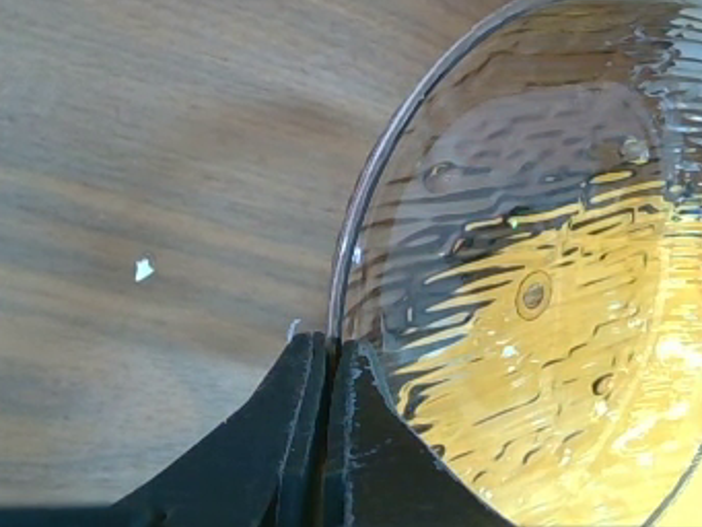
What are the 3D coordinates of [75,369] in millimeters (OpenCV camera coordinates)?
(-88, 34, 262)

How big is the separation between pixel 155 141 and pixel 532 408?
153 mm

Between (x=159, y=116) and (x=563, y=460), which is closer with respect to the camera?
(x=563, y=460)

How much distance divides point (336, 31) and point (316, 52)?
1.1cm

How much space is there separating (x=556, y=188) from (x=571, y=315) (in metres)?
0.031

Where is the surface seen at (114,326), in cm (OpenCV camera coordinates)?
(-7.7, 2.0, 26.6)

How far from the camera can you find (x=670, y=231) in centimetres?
19.4

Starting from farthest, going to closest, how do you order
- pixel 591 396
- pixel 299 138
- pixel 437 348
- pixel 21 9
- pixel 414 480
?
pixel 299 138 > pixel 21 9 > pixel 591 396 > pixel 437 348 > pixel 414 480

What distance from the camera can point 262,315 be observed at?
284mm

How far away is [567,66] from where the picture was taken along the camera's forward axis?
16.5cm

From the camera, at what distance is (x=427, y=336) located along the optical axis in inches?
6.54

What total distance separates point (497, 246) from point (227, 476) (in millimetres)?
99

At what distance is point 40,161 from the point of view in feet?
0.832

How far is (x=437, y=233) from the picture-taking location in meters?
0.161

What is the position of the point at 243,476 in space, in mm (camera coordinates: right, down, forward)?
(-11, 22, 86)

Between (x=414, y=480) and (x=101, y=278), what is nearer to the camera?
(x=414, y=480)

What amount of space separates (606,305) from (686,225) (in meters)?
0.029

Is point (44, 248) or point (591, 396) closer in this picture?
point (591, 396)

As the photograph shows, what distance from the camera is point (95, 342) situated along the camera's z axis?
264mm

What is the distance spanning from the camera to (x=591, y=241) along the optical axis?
0.606 feet

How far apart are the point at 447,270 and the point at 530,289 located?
0.025 metres

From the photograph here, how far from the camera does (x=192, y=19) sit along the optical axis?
0.268 m

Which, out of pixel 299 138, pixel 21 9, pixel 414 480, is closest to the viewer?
pixel 414 480
